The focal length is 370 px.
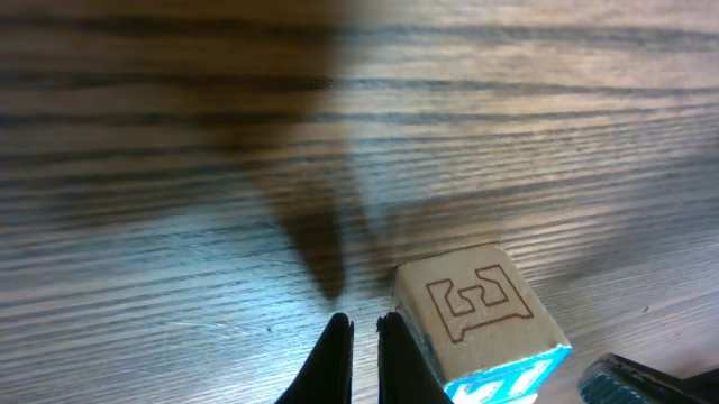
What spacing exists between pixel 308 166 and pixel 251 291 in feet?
0.121

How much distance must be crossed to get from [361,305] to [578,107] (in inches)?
2.80

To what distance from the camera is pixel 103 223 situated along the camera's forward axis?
6.2 cm

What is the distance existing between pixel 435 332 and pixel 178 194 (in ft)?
0.201

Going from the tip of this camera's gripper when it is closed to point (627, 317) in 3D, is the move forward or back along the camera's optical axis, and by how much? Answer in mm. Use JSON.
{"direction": "forward", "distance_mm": 79}

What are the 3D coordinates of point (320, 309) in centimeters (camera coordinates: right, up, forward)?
(-1.1, -2.9, 9.8)

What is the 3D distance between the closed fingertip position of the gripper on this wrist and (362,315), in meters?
0.011

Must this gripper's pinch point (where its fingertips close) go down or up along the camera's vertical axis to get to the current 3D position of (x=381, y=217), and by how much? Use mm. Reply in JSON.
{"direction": "up", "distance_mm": 31}

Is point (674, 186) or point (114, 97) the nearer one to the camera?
point (114, 97)

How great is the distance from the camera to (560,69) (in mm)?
65

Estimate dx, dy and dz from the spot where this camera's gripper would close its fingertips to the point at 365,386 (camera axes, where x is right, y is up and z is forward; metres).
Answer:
(0.003, -0.040, 0.050)

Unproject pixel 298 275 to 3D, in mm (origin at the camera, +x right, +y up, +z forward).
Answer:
(-15, -17, 86)

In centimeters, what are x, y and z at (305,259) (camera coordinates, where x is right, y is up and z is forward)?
(-1.3, -1.3, 8.2)

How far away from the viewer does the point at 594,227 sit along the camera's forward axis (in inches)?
4.21

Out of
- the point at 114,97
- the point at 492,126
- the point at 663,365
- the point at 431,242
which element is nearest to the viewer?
the point at 114,97

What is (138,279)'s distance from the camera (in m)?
0.073

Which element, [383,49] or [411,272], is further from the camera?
[411,272]

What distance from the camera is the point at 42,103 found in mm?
47

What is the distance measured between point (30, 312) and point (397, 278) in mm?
78

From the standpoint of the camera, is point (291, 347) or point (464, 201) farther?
point (291, 347)

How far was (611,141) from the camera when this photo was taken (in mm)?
83

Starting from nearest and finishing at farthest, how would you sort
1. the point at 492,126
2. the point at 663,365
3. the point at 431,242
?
the point at 492,126, the point at 431,242, the point at 663,365

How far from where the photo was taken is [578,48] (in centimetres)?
6.3

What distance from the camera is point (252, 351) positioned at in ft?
0.340

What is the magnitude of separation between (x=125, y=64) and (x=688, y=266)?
0.201 m

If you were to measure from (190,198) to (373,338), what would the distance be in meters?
0.079

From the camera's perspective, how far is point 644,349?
8.90 inches
